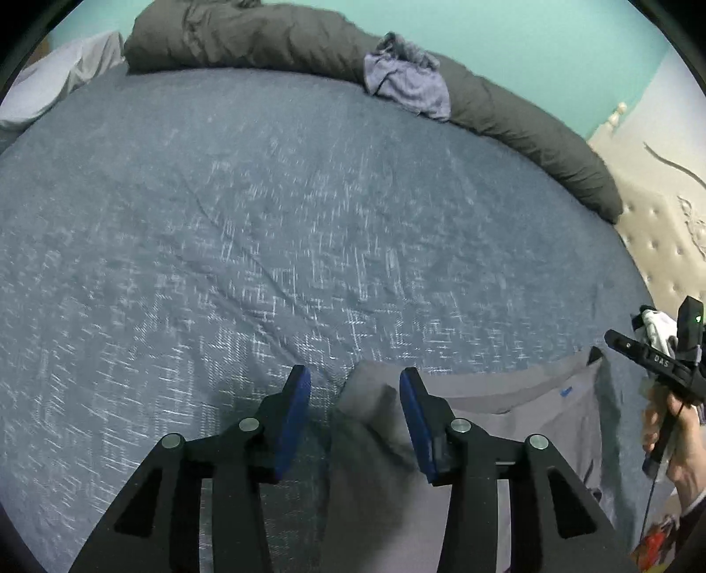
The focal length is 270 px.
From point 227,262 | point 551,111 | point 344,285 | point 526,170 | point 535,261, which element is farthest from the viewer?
point 551,111

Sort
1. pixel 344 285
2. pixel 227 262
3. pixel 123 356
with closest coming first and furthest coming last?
pixel 123 356
pixel 227 262
pixel 344 285

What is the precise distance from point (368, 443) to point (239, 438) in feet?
0.291

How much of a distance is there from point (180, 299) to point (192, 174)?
0.135 metres

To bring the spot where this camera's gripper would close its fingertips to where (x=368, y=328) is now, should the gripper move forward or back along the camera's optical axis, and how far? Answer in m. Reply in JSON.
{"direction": "forward", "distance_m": 0.049}

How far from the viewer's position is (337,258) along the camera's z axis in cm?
20.2

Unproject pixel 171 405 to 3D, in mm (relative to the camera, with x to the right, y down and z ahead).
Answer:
(-98, 56, 114)

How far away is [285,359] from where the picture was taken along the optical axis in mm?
151

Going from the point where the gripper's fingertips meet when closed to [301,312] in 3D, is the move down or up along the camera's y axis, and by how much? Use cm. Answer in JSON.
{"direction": "up", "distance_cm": 2.8}

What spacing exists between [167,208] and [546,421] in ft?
1.245

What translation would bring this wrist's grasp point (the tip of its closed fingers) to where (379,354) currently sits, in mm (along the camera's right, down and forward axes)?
(16, -1, 42)

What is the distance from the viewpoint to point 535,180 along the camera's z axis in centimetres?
55.9

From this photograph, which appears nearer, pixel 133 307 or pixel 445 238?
pixel 133 307

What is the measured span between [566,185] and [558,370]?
78.6 centimetres

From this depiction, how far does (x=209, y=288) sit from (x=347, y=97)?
1.495 ft

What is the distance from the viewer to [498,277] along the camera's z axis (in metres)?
0.264

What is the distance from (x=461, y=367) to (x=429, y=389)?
36 millimetres

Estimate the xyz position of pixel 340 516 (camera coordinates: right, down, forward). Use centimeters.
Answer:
(-0.7, 11.7, 11.3)

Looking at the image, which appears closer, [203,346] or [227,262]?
[203,346]

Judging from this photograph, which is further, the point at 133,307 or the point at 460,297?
the point at 460,297

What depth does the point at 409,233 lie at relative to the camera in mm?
245

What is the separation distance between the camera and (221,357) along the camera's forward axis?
0.453ft

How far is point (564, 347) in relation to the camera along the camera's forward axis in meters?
0.251

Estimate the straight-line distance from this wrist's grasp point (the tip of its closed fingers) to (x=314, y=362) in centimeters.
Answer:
3.5

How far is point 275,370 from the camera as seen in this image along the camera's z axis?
146mm

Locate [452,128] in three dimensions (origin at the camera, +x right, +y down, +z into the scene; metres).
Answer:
(0.227, -0.400, 0.509)

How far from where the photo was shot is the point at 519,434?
17.2cm
